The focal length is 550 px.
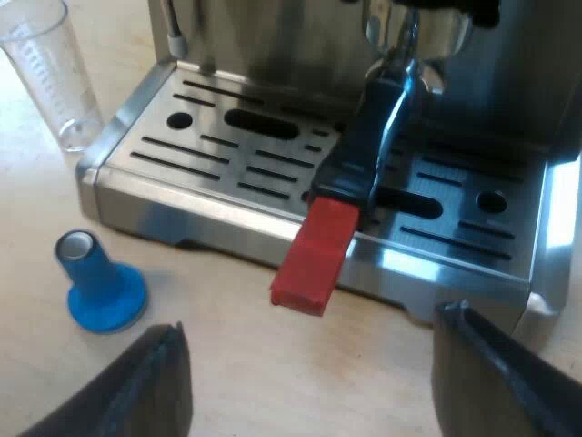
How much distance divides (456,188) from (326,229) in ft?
0.569

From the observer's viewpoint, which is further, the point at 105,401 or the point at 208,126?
the point at 208,126

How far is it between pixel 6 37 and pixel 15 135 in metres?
0.127

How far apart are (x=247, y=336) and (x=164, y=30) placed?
9.35 inches

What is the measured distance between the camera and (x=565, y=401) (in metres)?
0.078

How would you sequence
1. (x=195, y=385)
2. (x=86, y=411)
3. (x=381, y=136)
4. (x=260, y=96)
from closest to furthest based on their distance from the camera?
(x=86, y=411) < (x=381, y=136) < (x=195, y=385) < (x=260, y=96)

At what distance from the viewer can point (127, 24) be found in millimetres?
565

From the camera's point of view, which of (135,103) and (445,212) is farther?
(135,103)

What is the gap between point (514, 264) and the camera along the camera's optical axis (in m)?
0.328

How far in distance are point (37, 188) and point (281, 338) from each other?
23.3 centimetres

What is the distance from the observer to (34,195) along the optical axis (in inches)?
17.17

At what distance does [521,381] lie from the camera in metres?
0.085

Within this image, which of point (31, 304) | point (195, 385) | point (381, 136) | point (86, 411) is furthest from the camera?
point (31, 304)

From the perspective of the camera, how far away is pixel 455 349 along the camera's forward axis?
109 mm

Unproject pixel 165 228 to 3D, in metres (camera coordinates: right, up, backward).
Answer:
(-0.091, 0.001, -0.379)

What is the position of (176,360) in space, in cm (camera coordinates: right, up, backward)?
(-2.4, -2.6, -10.8)

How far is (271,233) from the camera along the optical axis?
35.0cm

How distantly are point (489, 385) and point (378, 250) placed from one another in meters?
0.245

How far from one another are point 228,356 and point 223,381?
0.055ft

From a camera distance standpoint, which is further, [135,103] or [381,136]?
[135,103]

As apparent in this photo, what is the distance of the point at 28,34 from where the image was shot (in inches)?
16.10

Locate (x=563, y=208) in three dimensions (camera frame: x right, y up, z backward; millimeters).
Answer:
(167, 13, -354)

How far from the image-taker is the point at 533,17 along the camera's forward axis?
0.319m
